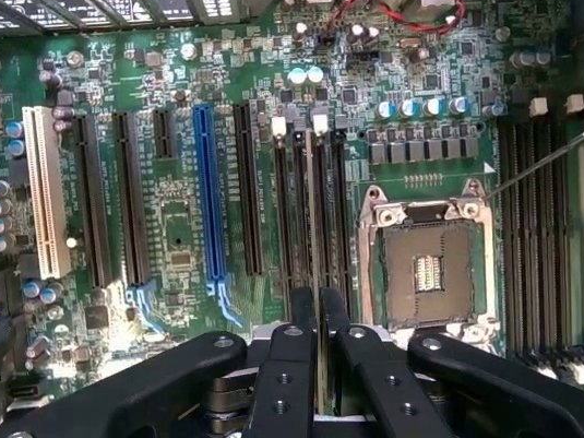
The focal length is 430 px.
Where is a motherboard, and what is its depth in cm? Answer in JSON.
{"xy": [191, 175], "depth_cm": 23.1}
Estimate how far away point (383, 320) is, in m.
0.239
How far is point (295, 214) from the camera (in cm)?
23.3
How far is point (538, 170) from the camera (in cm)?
23.8
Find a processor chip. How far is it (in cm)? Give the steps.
Location: (429, 269)
Edges: (428, 225), (433, 325)
Apparent size = √((433 − 428)² + (325 − 225)²) = 100 px
Real size ≈ 5.7 cm
Distance from the camera = focal length × real size / apparent size = 430 × 5.7 / 100 = 24.5 cm
